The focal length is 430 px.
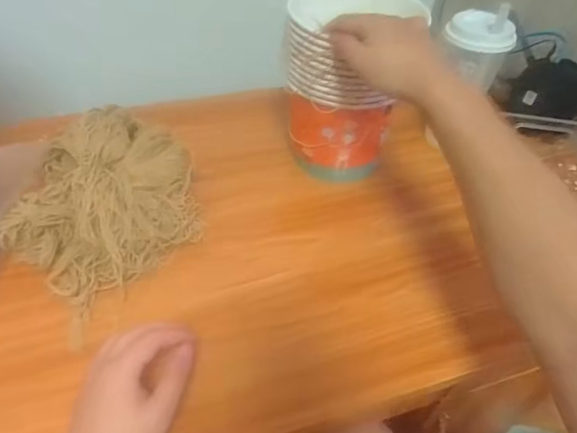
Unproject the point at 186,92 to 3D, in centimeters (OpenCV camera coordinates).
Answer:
(-18.9, -23.1, 79.9)

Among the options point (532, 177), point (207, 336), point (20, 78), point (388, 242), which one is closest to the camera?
point (532, 177)

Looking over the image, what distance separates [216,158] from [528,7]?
579 millimetres

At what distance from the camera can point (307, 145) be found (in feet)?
1.918

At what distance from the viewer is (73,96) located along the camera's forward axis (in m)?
0.719

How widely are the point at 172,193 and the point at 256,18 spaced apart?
0.436m

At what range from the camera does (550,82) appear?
2.212 ft

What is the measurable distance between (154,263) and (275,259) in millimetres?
139

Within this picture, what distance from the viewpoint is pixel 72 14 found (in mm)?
680

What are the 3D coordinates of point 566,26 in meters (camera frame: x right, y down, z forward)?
(0.430, -0.293, 0.665)

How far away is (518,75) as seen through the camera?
0.738 metres

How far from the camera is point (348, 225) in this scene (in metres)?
0.552

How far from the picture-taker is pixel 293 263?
1.712ft

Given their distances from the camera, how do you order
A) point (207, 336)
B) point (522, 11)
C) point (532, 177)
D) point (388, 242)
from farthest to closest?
1. point (522, 11)
2. point (388, 242)
3. point (207, 336)
4. point (532, 177)

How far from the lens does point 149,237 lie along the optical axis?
48.6 cm

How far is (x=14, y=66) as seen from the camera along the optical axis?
0.646 metres

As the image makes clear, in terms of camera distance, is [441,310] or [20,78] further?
[20,78]

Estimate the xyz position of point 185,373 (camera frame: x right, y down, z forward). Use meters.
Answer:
(-0.087, 0.131, 0.367)

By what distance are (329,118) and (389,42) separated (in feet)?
0.475

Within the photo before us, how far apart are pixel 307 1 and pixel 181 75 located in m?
0.330

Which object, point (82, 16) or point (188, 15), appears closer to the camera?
point (82, 16)

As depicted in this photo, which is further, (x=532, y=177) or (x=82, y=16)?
(x=82, y=16)

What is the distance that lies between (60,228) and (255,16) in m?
0.522
